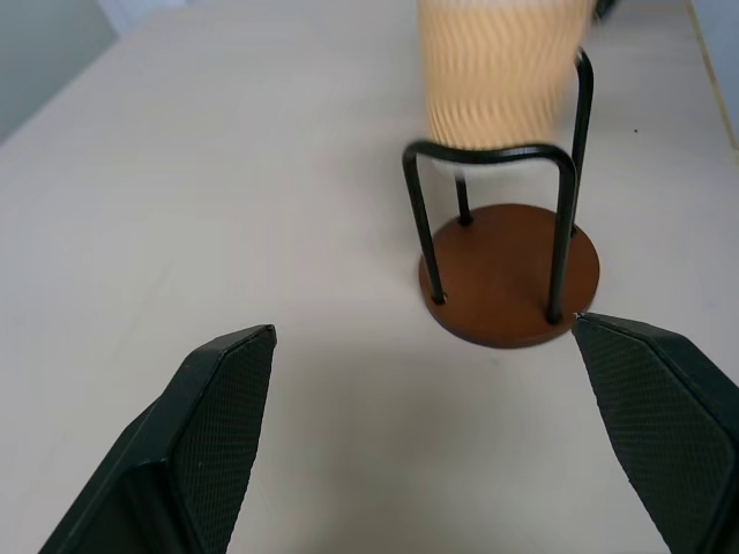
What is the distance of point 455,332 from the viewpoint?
25.3 centimetres

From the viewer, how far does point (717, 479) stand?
61 millimetres

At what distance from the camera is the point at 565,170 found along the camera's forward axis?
17.5cm

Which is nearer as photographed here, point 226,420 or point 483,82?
point 226,420

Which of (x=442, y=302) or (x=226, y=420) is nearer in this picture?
(x=226, y=420)

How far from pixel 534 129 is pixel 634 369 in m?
0.131

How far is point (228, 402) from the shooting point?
0.076m

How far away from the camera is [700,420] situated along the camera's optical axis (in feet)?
0.209

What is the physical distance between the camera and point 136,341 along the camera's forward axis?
1.013ft

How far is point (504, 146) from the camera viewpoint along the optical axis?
18.6cm

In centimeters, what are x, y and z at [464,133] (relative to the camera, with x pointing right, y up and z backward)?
(3.9, 6.0, -18.6)

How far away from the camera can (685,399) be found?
0.218 ft

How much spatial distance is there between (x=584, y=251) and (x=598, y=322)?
0.184 metres

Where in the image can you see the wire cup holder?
(508, 271)

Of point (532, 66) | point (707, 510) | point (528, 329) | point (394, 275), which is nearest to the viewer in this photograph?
point (707, 510)

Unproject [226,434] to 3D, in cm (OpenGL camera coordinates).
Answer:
(-2.3, -2.5, -7.4)

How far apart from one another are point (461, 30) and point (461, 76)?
0.017m

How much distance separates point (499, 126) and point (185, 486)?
6.60 inches
